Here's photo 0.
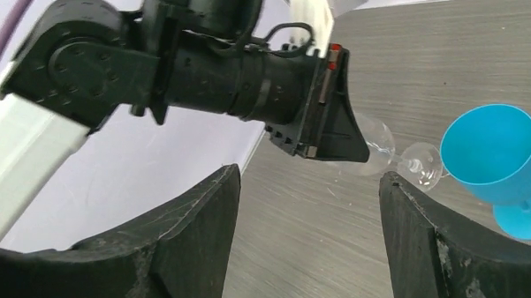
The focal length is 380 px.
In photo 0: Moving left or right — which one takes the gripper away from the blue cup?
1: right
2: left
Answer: 2
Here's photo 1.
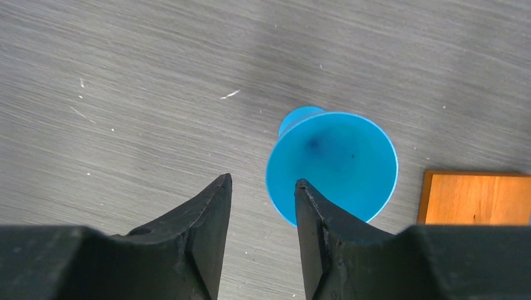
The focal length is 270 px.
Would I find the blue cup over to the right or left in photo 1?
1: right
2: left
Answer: 1
